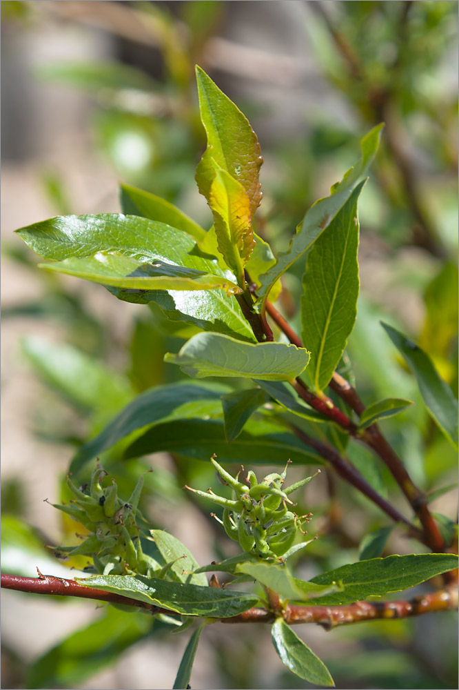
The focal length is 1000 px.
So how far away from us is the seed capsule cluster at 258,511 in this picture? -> ~115 millimetres.
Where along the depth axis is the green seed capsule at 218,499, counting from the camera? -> ~115 millimetres.
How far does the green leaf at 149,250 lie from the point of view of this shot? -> ~122 millimetres.
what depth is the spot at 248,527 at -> ~116 millimetres.
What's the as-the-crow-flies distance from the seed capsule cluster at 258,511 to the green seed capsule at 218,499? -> ~5 millimetres.
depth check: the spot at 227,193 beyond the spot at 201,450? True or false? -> False.
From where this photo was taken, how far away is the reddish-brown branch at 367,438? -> ~139 millimetres.
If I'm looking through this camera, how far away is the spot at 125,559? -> ~123 millimetres.
